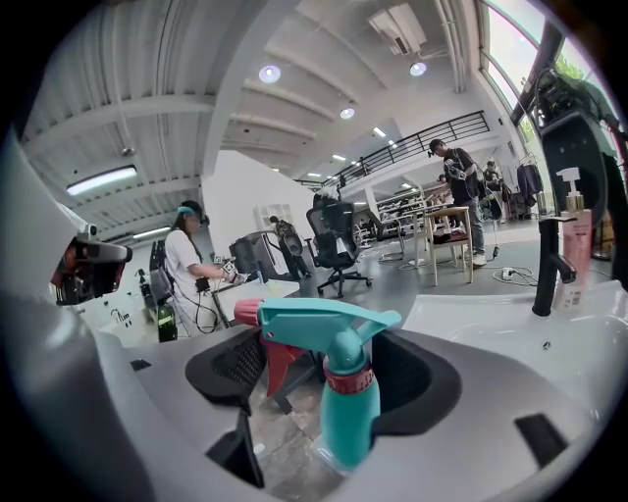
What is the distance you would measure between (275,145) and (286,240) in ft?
21.065

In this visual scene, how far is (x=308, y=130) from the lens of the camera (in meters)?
6.193

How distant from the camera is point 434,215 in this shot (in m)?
1.037

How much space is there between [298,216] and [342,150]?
5.210 meters

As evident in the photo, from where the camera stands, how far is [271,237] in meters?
2.606

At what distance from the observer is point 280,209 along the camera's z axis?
3.869 m

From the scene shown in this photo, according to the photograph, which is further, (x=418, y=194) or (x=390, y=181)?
(x=390, y=181)

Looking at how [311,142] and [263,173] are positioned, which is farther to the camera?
[311,142]

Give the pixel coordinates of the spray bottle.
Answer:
(349, 417)

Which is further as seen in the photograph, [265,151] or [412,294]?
[265,151]

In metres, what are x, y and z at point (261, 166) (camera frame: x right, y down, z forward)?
(-1.554, -2.421, 3.696)

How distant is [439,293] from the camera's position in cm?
110.8

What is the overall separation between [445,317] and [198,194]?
4.816 m

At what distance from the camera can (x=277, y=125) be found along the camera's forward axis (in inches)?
200.84

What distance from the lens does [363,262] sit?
3.074 m

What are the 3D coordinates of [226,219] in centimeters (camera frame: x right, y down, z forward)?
(-183.5, -67.0, 270.2)

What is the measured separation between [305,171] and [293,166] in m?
0.740

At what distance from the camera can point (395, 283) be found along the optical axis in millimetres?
1617
